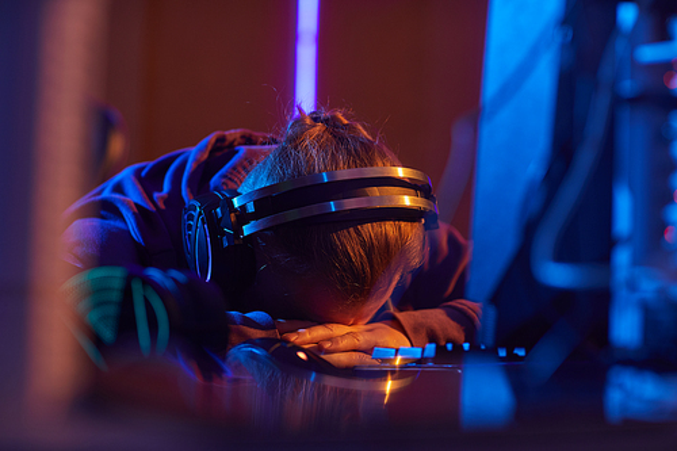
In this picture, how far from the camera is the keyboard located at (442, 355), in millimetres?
399 mm
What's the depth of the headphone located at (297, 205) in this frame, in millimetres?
429 mm
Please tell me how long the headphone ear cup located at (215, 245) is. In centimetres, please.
9.9 cm
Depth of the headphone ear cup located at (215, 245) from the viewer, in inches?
18.5 in
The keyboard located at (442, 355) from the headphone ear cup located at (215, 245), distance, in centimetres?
22.6 cm
